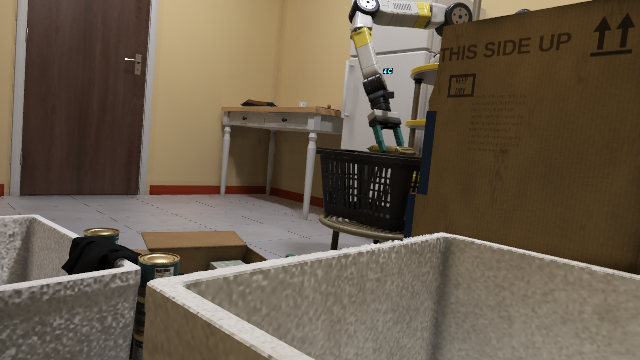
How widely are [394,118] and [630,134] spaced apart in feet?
2.721

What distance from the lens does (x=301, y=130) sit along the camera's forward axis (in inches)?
137.82

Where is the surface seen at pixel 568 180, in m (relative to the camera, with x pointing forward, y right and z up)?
(0.862, 0.487, -0.001)

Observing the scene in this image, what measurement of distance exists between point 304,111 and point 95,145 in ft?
5.134

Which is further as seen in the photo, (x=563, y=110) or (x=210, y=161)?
(x=210, y=161)

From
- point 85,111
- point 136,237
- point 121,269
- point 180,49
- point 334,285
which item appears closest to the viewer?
point 334,285

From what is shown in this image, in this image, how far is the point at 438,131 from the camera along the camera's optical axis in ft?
3.607

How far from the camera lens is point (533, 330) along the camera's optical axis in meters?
0.825

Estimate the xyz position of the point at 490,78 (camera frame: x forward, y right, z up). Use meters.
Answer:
(0.995, 0.385, 0.229)

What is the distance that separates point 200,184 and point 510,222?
10.626ft

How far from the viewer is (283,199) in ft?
13.295

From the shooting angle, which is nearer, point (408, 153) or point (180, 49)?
point (408, 153)

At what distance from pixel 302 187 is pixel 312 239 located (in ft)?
5.020

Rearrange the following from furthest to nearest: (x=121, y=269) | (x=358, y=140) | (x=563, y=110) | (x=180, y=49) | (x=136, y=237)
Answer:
(x=180, y=49)
(x=358, y=140)
(x=136, y=237)
(x=563, y=110)
(x=121, y=269)

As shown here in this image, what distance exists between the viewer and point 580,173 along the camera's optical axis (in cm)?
84.6

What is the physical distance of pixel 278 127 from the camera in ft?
10.852

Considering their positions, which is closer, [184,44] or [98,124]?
[98,124]

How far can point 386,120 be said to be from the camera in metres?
1.524

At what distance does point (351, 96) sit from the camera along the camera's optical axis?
105.79 inches

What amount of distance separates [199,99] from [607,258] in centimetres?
341.8

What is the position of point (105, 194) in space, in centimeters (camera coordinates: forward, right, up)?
(334.3, -162.8, -11.0)

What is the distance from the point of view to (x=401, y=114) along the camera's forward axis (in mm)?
2417

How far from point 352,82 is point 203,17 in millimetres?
1712
